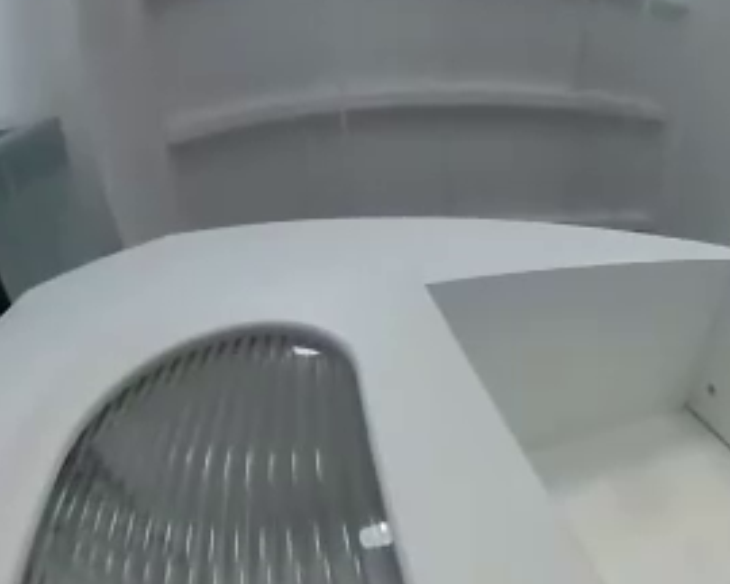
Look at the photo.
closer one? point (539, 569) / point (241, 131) point (539, 569)
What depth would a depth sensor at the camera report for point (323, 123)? 3.962 metres
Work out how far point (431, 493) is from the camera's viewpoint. 0.137 metres
